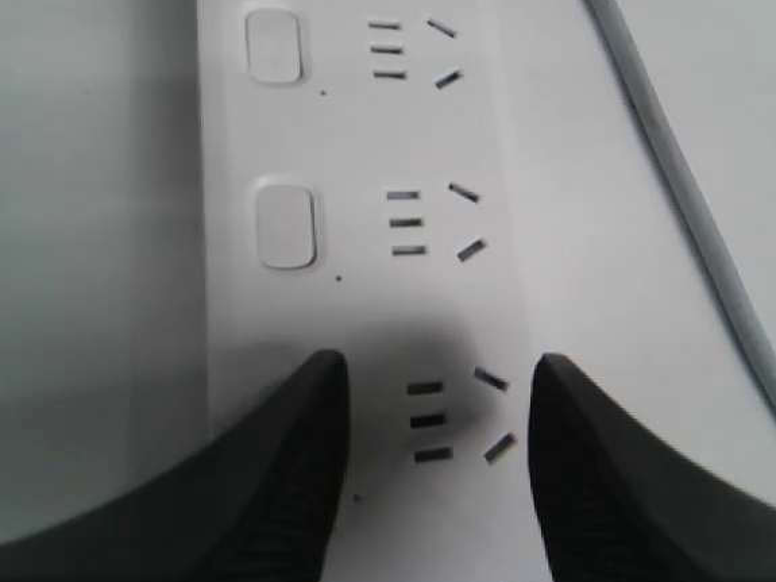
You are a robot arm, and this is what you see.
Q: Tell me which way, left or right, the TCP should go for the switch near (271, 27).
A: left
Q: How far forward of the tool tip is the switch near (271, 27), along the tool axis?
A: approximately 0.047 m
